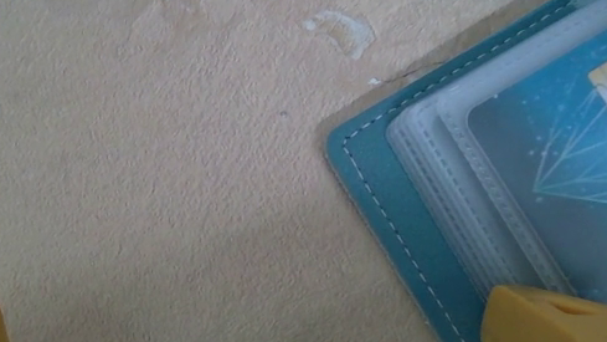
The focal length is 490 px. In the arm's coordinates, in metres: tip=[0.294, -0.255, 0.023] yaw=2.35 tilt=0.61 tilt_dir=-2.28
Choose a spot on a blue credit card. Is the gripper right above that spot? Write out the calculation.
Blue credit card: pixel (555, 134)
Going straight down, the gripper lands at: (240, 304)
Error right in the picture ~ 0.059 m
Error up in the picture ~ 0.033 m
Picture right, in the arm's axes = (cos(yaw), sin(yaw)) = (cos(2.35), sin(2.35)) = (-0.703, 0.711)
Picture up, in the arm's axes = (-sin(yaw), cos(yaw)) = (-0.711, -0.703)
Move = error right * picture right + error up * picture up = 0.059 * (-0.703, 0.711) + 0.033 * (-0.711, -0.703) = (-0.065, 0.019) m
Target = tip + move = (0.294, -0.255) + (-0.065, 0.019) = (0.229, -0.236) m
Distance to move = sqrt((-0.065)**2 + 0.019**2) = 0.068 m
Lined up (within 0.02 m)? 0.068 >= 0.02, so no
